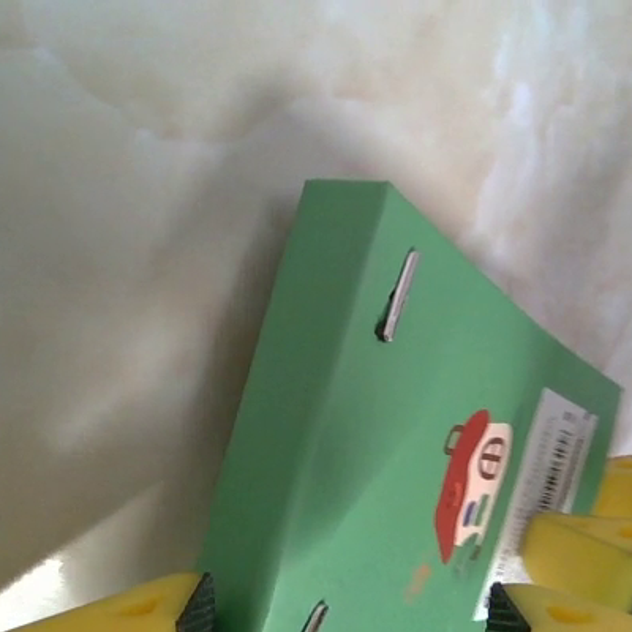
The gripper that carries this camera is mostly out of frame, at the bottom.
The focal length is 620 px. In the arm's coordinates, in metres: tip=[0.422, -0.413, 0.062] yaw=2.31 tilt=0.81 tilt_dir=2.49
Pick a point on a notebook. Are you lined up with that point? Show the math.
Notebook: at (395, 474)
Going straight down, the gripper lands at: (311, 582)
Offset right in the picture ≈ 0.023 m
Offset up in the picture ≈ 0.010 m
Picture right, in the arm's axes = (cos(yaw), sin(yaw)) = (cos(2.31), sin(2.31)) = (-0.674, 0.739)
Picture up, in the arm's axes = (-sin(yaw), cos(yaw)) = (-0.739, -0.674)
Move = offset right × picture right + offset up × picture up = 0.023 × (-0.674, 0.739) + 0.010 × (-0.739, -0.674) = (-0.023, 0.010) m
Goal = tip + move = (0.422, -0.413) + (-0.023, 0.010) = (0.399, -0.403) m
Distance to move = √((-0.023)² + 0.010²) = 0.025 m
Lined up (within 0.02 m)? 0.025 ≥ 0.02, so no
